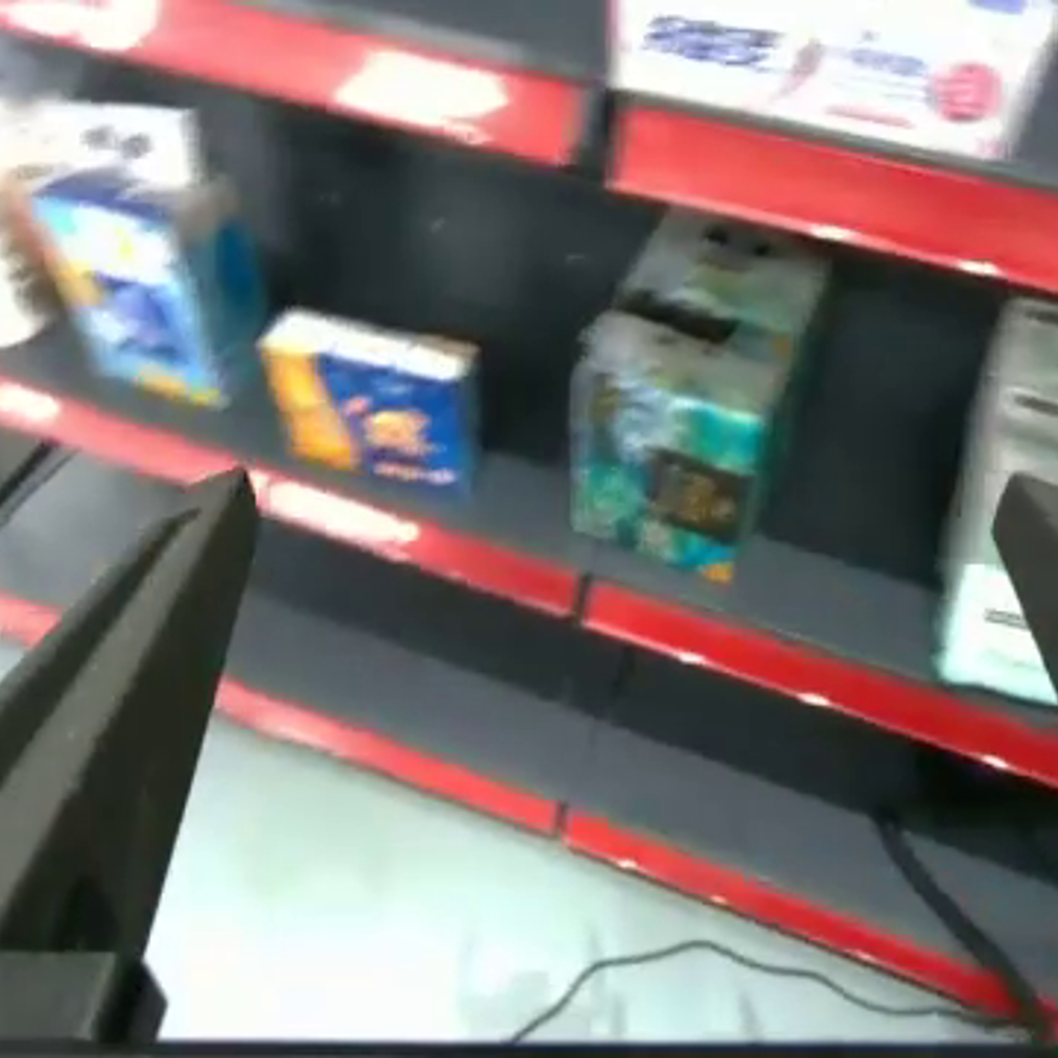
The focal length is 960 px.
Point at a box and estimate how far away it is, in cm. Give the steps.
Pixel: (374, 386)
Edges: (269, 378), (474, 421)
Size in the image = sqrt((474 - 269)^2 + (421 - 378)^2) = 209 px
True size ≈ 18.1 cm
Distance from the camera = focal length * true size / size in the image = 960 * 18.1 / 209 = 83.1 cm
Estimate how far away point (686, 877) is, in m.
1.05
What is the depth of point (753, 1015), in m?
1.07
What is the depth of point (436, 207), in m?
0.90
